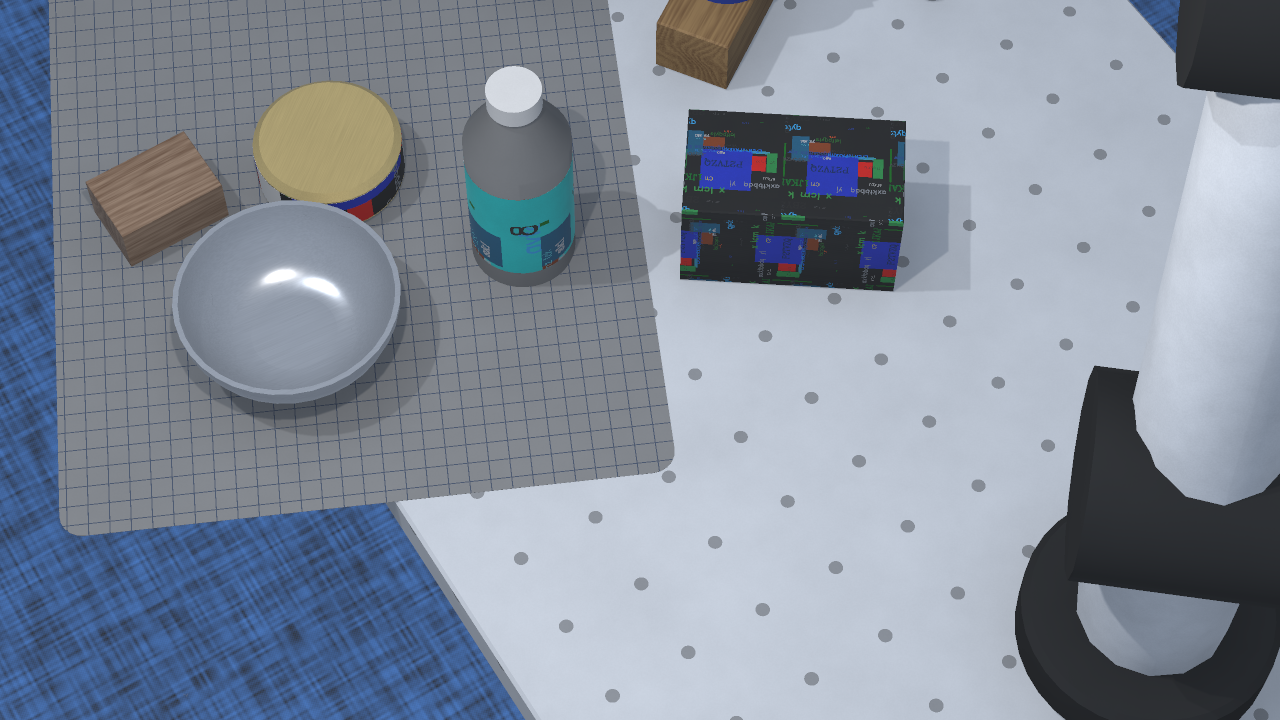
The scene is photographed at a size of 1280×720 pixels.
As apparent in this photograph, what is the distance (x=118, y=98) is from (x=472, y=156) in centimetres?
26.9

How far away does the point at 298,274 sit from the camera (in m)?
1.540

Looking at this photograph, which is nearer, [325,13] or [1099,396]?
[1099,396]

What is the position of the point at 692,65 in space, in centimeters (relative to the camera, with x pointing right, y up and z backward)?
(3.1, 17.4, -160.5)

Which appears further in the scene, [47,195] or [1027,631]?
[47,195]

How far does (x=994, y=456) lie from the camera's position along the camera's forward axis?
149.0 cm

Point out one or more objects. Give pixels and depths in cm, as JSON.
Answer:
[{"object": "bottle", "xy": [519, 181], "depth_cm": 145.2}, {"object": "box", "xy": [792, 200], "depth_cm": 148.7}]

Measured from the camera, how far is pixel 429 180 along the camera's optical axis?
158.0 centimetres

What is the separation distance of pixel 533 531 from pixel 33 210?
1.206 m

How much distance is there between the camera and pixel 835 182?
4.898 feet

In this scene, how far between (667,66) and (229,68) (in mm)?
260

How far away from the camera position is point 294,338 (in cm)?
152.2

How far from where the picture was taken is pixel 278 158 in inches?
60.82

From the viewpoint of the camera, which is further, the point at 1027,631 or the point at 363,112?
the point at 363,112

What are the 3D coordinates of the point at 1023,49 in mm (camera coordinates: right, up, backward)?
(229, 185, -1627)

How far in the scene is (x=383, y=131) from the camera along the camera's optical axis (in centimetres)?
155.4

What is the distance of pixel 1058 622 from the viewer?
140.1 cm

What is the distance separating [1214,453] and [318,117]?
0.585 meters
